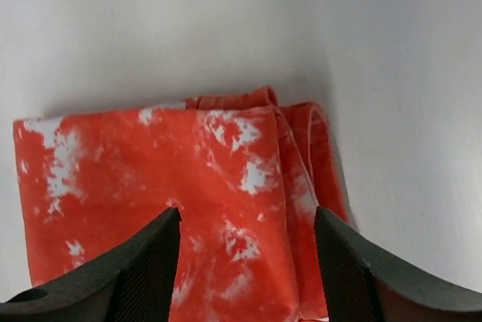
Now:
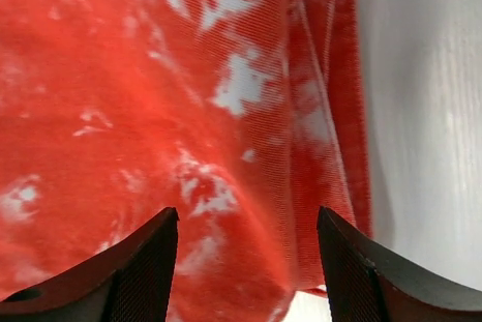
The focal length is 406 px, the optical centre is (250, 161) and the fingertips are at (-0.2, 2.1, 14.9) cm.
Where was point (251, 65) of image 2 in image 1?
[258, 167]
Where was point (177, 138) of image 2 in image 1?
[223, 213]
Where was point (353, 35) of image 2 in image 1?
[327, 147]
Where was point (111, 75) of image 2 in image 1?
[185, 177]
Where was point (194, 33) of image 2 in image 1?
[229, 152]
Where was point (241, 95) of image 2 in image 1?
[253, 183]
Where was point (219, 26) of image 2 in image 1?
[241, 148]
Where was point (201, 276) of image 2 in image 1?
[236, 300]
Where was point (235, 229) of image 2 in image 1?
[258, 269]
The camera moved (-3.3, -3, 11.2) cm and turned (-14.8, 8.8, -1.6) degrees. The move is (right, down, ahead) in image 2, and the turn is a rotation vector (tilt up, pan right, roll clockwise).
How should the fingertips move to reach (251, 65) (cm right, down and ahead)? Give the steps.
Match in image 1: (258, 167)
Lens distortion: small
Corrected for the turn = (258, 167) rotated by (14.8, -8.8, 1.6) degrees = (196, 59)
Disparity in x = 196 - 251 = -55 px
Pixels from centre = 196 - 250 = -54 px
Depth = (focal length × move right - pixels from centre × move ahead) / disparity = (406 × (-3.3) - (-54) × 11.2) / (-55) = (-1339.8 - (-604.8)) / (-55) = -735 / (-55) = 13.4 cm
Right of the camera = (x - centre x) × depth / focal length = (251 - 250) × 13.4 / 406 = 0.0 cm
Down from the camera = (y - centre y) × depth / focal length = (65 - 161) × 13.4 / 406 = -3.2 cm
Offset = (right, down, depth) - fingertips = (0.0, -3.2, 13.4) - (-0.2, 2.1, 14.9) = (0.2, -5.3, -1.5) cm
Would the fingertips close on that exact spot? no
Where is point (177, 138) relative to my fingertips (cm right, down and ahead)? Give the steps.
Match in image 1: (223, 213)
Lens distortion: small
Corrected for the turn = (223, 213) rotated by (14.8, -8.8, 1.6) degrees = (159, 106)
Disparity in y = 106 - 138 = -32 px
Pixels from centre = 106 - 161 = -55 px
Depth = (focal length × move down - pixels from centre × move ahead) / disparity = (406 × (-3) - (-55) × 11.2) / (-32) = (-1218 - (-616)) / (-32) = -602 / (-32) = 18.8 cm
Right of the camera = (x - centre x) × depth / focal length = (177 - 250) × 18.8 / 406 = -3.4 cm
Down from the camera = (y - centre y) × depth / focal length = (138 - 161) × 18.8 / 406 = -1.1 cm
Offset = (right, down, depth) - fingertips = (-3.4, -1.1, 18.8) - (-0.2, 2.1, 14.9) = (-3.2, -3.2, 3.9) cm
Would the fingertips close on that exact spot? no
